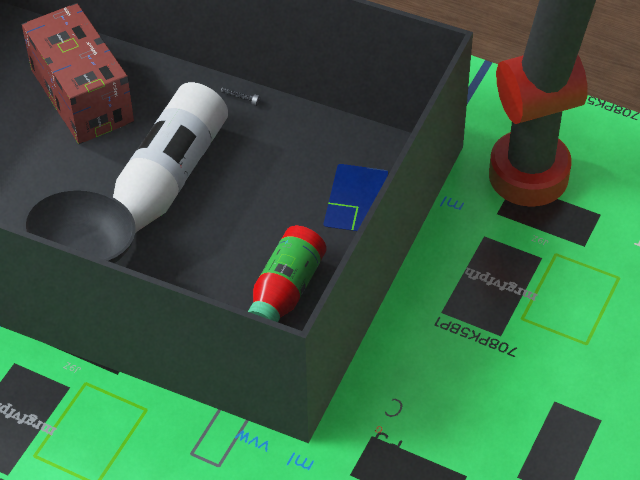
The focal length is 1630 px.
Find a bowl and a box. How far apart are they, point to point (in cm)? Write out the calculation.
Bowl: pixel (83, 222), depth ≈ 161.2 cm
Box: pixel (78, 73), depth ≈ 170.9 cm
Difference in the image plane ≈ 15.8 cm
Depth difference = 170.9 - 161.2 = 9.7 cm
Straight-line distance = √(difference in the image plane² + depth difference²) = √(15.8² + 9.7²) = 18.5 cm
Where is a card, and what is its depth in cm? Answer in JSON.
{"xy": [352, 195], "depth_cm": 169.5}
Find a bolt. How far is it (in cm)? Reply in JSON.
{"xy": [247, 97], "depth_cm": 177.4}
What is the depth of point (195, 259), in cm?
164.6
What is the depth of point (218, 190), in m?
1.702
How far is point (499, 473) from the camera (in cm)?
149.3
